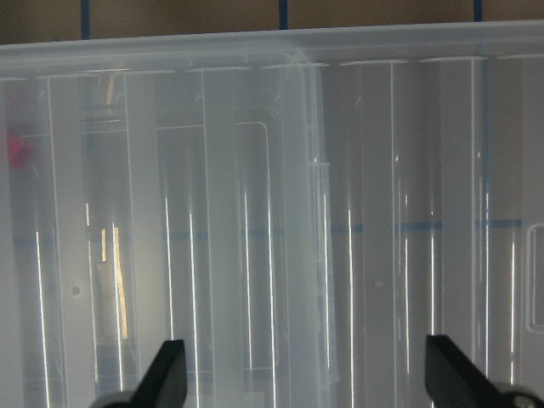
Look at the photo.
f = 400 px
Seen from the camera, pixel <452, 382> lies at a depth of 12 cm.
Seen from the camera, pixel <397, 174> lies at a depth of 48 cm.
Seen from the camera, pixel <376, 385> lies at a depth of 50 cm.
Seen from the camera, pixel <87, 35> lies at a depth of 48 cm.
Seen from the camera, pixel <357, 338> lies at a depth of 50 cm.
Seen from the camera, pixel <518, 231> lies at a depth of 49 cm.
